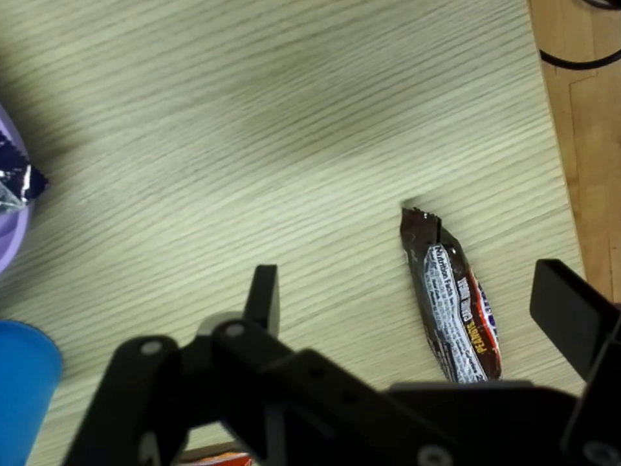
Measured from the camera, the spot at (335, 187) is 10 inches away.
Measured from the camera, the spot at (339, 223) is 10 inches away.
Measured from the camera, the spot at (218, 239) is 10 inches away.
